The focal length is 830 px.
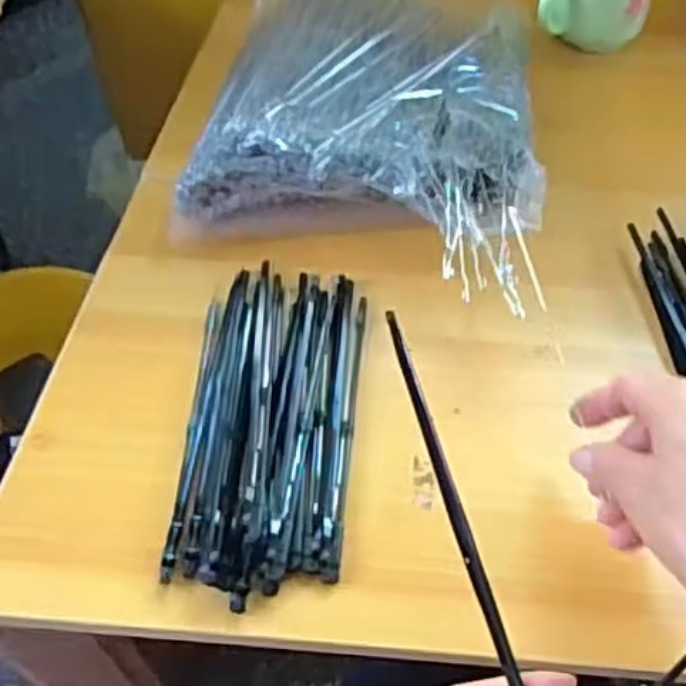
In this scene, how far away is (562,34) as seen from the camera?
63.5 cm

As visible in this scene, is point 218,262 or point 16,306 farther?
point 16,306

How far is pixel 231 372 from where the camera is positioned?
0.446m

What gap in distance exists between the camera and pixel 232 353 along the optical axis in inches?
17.97

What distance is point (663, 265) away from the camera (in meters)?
0.480

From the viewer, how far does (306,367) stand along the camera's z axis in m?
0.447

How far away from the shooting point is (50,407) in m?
0.453

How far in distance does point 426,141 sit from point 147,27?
503 mm

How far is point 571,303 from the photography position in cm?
47.1

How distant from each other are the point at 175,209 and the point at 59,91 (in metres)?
1.225

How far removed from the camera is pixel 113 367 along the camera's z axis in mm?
465

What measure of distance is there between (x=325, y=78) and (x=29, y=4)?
133.1cm

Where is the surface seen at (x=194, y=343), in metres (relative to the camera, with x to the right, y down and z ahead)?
(-0.079, 0.003, 0.471)

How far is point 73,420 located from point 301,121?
21.0 cm

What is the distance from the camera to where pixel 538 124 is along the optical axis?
0.600 meters

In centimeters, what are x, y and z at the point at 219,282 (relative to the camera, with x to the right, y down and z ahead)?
(-6.8, -3.2, 49.5)

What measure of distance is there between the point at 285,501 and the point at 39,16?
1525 millimetres

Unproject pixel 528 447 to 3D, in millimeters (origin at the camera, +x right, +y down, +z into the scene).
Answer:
(96, 54, 416)

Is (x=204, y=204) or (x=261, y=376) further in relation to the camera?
(x=204, y=204)

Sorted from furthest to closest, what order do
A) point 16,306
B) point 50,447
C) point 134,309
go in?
point 16,306 → point 134,309 → point 50,447

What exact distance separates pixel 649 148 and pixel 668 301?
16.6 cm

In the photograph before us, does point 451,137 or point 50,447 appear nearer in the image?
point 50,447

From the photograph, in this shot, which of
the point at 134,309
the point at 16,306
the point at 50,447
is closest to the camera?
the point at 50,447
